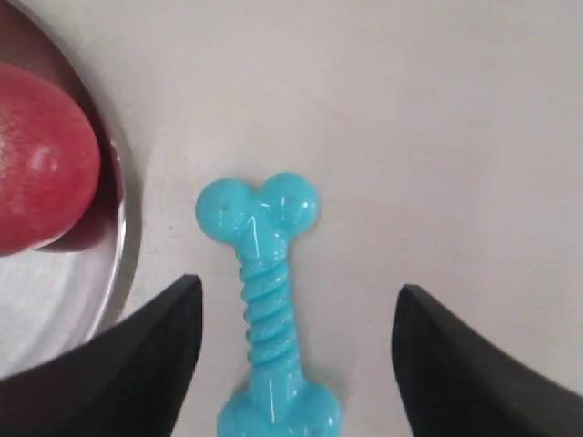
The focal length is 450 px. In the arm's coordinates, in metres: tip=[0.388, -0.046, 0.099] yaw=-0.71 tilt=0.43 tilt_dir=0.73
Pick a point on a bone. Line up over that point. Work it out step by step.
Bone: at (265, 301)
Where the gripper would land: (278, 284)
Gap right in the picture ≈ -0.006 m
Gap up in the picture ≈ -0.009 m
Picture right, in the arm's axes = (cos(yaw), sin(yaw)) = (cos(-0.71), sin(-0.71)) = (0.758, -0.652)
Picture up, in the arm's axes = (-sin(yaw), cos(yaw)) = (0.652, 0.758)
Move = gap right × picture right + gap up × picture up = -0.006 × (0.758, -0.652) + (-0.009) × (0.652, 0.758) = (-0.010, -0.003) m
Goal = tip + move = (0.388, -0.046) + (-0.010, -0.003) = (0.378, -0.049) m
Length of the move = √((-0.010)² + (-0.003)²) = 0.010 m
Lined up already (within 0.02 m)? 0.010 < 0.02, so yes
